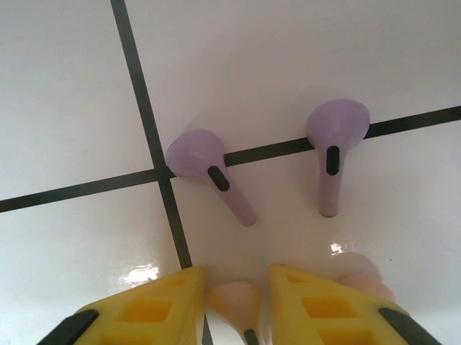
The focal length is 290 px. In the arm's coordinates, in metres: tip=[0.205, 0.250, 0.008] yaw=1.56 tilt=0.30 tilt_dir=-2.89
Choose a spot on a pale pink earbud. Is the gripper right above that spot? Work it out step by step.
Pale pink earbud: pixel (238, 300)
Going straight down, the gripper lands at: (236, 280)
Offset right in the image ≈ 0.000 m
Offset up in the image ≈ -0.005 m
Image right, in the arm's axes = (cos(yaw), sin(yaw)) = (cos(1.56), sin(1.56)) = (0.011, 1.000)
Image up, in the arm's axes = (-sin(yaw), cos(yaw)) = (-1.000, 0.011)
Move = offset right · image right + offset up · image up = 0.000 · (0.011, 1.000) + (-0.005) · (-1.000, 0.011) = (0.005, 0.000) m
Goal = tip + move = (0.205, 0.250) + (0.005, 0.000) = (0.210, 0.250) m
Length of the move = √(0.005² + 0.000²) = 0.005 m
Lined up (within 0.02 m)? 0.005 < 0.02, so yes
